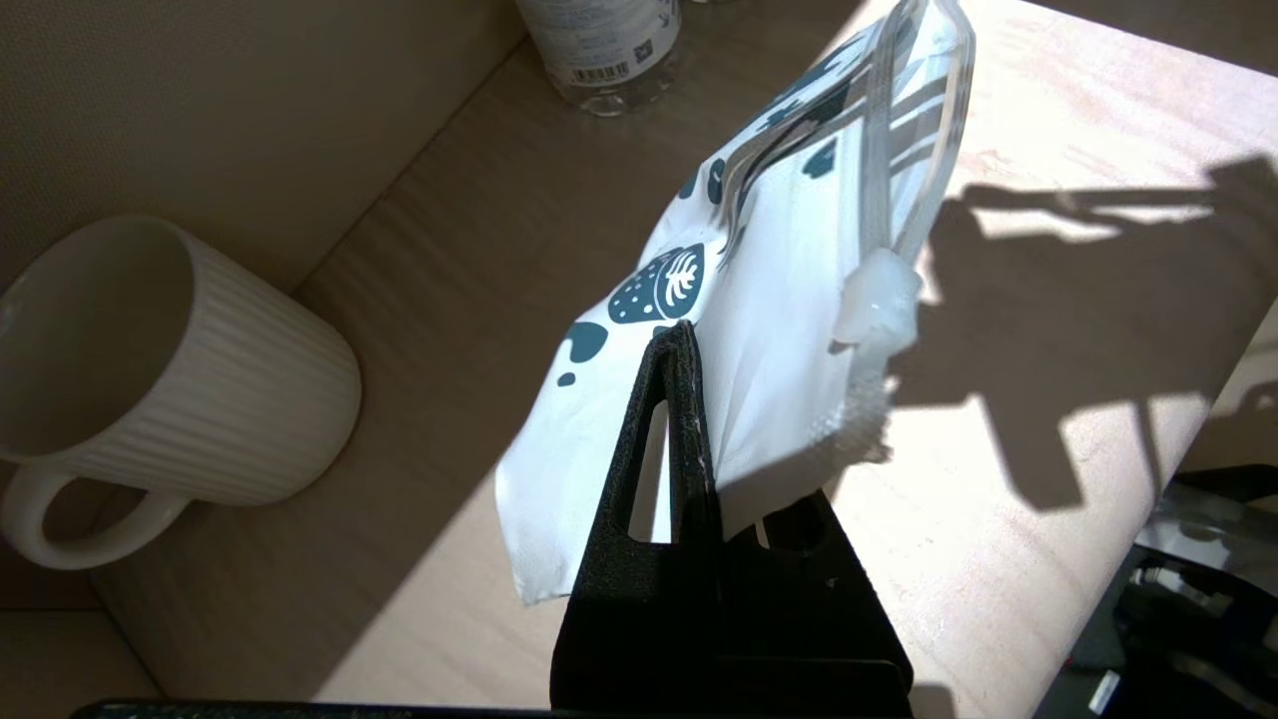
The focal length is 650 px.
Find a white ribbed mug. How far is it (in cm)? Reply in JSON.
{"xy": [180, 380], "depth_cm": 20.9}
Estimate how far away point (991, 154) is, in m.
0.278
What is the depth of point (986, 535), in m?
0.229
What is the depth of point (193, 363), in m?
0.211
